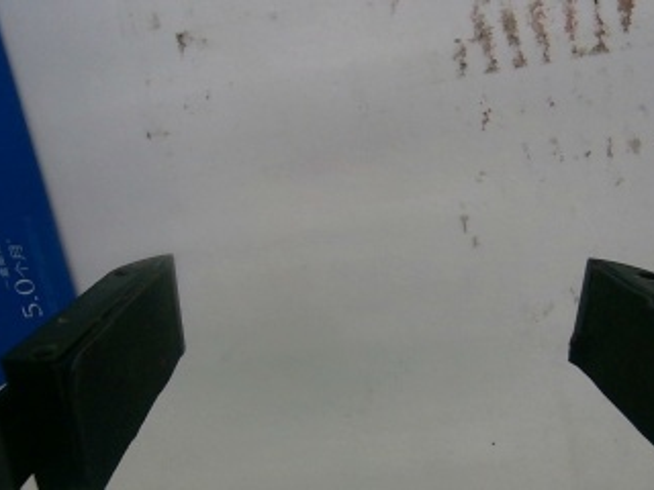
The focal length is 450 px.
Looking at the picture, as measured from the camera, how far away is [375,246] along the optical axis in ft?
0.652

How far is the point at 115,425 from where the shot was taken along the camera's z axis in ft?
0.241

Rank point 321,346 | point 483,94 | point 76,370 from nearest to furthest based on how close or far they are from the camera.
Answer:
1. point 76,370
2. point 483,94
3. point 321,346

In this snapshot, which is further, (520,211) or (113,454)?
(520,211)

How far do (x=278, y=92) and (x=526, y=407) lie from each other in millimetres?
183

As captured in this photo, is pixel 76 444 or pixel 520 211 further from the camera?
pixel 520 211

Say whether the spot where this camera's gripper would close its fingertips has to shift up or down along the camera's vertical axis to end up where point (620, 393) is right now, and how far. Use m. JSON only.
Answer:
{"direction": "down", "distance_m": 0.018}

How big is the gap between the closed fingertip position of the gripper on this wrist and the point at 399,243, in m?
0.087

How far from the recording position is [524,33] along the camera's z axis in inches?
7.05

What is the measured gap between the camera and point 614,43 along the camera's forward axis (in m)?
0.177

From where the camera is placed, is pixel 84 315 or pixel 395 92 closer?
pixel 84 315

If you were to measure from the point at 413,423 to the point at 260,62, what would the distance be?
0.589 ft

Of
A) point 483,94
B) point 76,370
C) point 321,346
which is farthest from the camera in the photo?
point 321,346

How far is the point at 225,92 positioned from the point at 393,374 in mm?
148

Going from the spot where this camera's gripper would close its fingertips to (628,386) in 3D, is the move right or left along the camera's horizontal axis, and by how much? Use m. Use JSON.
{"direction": "right", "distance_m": 0.041}

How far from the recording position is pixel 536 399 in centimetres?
20.6

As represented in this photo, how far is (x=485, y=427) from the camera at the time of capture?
0.689 ft

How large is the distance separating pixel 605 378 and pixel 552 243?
12.4 cm

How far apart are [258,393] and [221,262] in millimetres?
66

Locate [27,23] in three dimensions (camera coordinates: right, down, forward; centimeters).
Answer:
(-13.0, -9.6, 19.3)

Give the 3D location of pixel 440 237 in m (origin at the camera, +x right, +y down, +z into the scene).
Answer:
(0.050, -0.003, 0.196)

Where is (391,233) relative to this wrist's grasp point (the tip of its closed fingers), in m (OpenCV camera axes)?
(0.018, -0.013, 0.084)

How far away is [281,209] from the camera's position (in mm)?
199

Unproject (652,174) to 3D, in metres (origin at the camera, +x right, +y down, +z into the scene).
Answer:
(0.138, -0.030, 0.185)

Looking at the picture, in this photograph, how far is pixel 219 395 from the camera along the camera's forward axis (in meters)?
0.217

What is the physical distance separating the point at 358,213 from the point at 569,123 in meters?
0.096

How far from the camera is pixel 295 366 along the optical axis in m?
0.211
